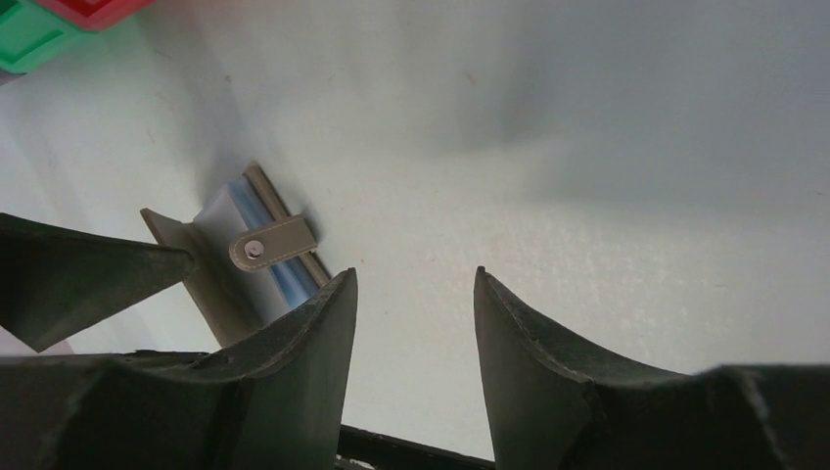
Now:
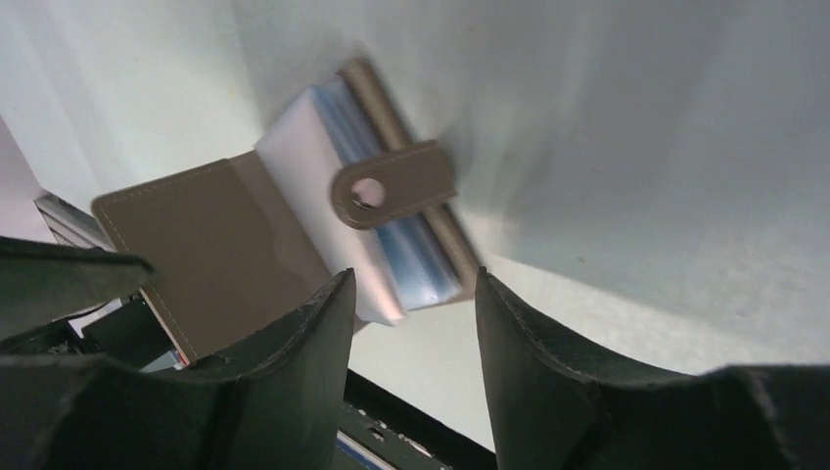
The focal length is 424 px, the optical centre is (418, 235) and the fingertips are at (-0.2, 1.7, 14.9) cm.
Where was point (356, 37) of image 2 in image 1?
[254, 154]
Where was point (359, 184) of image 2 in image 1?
[249, 244]
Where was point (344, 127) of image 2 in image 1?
[247, 207]
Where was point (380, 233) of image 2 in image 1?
[275, 272]
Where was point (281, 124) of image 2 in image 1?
[208, 207]
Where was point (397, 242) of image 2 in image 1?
[285, 276]
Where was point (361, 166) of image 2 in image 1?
[249, 234]
